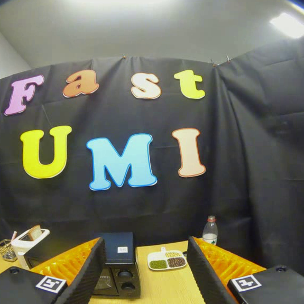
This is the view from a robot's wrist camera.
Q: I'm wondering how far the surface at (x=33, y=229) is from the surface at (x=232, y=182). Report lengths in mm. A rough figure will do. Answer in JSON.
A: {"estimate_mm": 1024}
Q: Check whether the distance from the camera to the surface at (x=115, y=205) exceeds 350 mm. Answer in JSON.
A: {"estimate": true}
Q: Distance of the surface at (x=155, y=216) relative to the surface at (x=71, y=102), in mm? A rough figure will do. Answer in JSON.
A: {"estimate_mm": 892}
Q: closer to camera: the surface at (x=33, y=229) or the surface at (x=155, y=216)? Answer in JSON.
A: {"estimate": "surface at (x=33, y=229)"}
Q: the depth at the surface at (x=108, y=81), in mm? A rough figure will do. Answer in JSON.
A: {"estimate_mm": 1015}
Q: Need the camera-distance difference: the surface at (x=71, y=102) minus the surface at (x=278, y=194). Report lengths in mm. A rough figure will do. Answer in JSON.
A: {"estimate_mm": 330}
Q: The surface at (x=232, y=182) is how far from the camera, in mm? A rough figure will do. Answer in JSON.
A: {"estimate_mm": 875}
